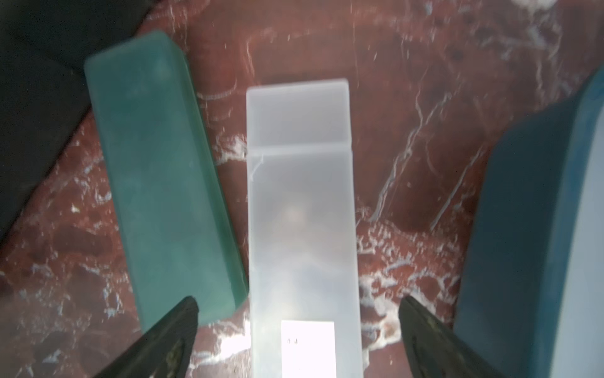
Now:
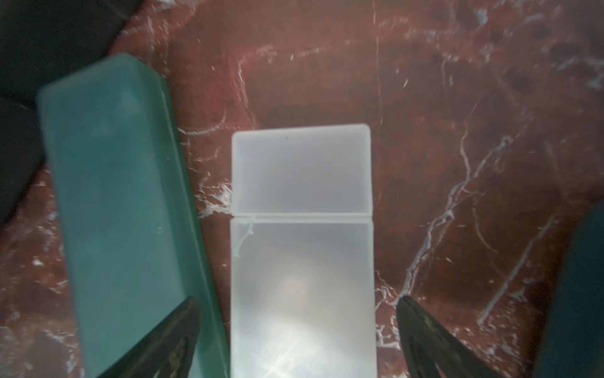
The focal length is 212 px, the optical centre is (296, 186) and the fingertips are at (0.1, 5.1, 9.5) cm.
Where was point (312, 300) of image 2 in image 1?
[306, 218]
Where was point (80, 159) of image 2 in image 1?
[122, 113]
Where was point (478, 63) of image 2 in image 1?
[427, 42]
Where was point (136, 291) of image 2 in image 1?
[172, 213]
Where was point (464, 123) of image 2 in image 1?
[418, 85]
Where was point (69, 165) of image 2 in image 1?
[113, 118]
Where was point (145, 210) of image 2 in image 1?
[178, 151]
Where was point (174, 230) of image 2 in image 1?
[201, 165]
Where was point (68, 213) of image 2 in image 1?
[112, 155]
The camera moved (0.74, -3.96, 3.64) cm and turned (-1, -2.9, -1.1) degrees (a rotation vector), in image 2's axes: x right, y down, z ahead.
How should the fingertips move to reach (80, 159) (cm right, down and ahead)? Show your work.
In image 1: (122, 113)
Lens distortion: small
Corrected for the turn = (122, 113) rotated by (1, 2.9, 1.1) degrees = (140, 109)
Shift in x = 140 - 80 = 60 px
Pixels from centre = 140 - 296 = -156 px
Depth = (focal length · move right - pixels from centre · move ahead) / shift = (212 · 0.74 - (-156) · 3.64) / 60 = (156.88 - (-567.84)) / 60 = 724.72 / 60 = 12.1 cm
Right of the camera = (x - centre x) · depth / focal length = (80 - 296) · 12.1 / 212 = -12.3 cm
Down from the camera = (y - centre y) · depth / focal length = (159 - 186) · 12.1 / 212 = -1.5 cm
From the fingertips = (right, down, depth) - fingertips = (-12.3, -1.5, 12.1) - (0.1, 5.1, 9.5) = (-12.4, -6.6, 2.6) cm
If I closed now, would that point be between the fingertips? no
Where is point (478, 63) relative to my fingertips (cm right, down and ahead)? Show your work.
In image 1: (427, 42)
Lens distortion: small
Corrected for the turn = (427, 42) rotated by (1, 2.9, 1.1) degrees = (447, 34)
Shift in x = 447 - 478 = -31 px
Pixels from centre = 447 - 296 = 151 px
Depth = (focal length · move right - pixels from centre · move ahead) / shift = (212 · 0.74 - 151 · 3.64) / (-31) = (156.88 - 549.64) / (-31) = -392.76 / (-31) = 12.7 cm
Right of the camera ≈ 10.9 cm
Down from the camera ≈ -6.8 cm
From the fingertips = (right, down, depth) - fingertips = (10.9, -6.8, 12.7) - (0.1, 5.1, 9.5) = (10.8, -11.9, 3.2) cm
If I closed now, would that point be between the fingertips? no
